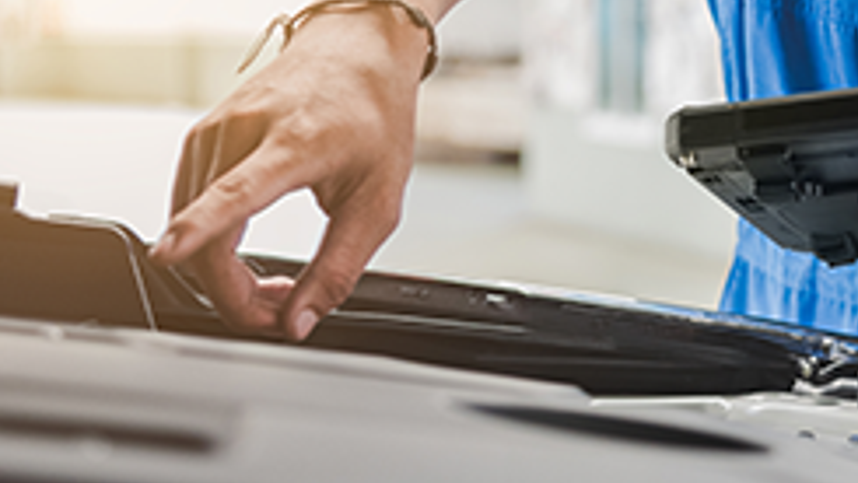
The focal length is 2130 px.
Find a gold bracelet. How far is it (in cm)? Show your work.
Pixel: (344, 5)
Endpoints: (257, 36), (432, 22)
Apparent size = sqrt((432 - 257)^2 + (36 - 22)^2) = 176 px
Physical size ≈ 8.0 cm
Distance = focal length * physical size / apparent size = 2130 * 8.0 / 176 = 96.8 cm
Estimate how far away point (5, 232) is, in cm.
89.1
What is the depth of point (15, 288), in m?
0.881
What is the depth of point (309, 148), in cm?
88.8
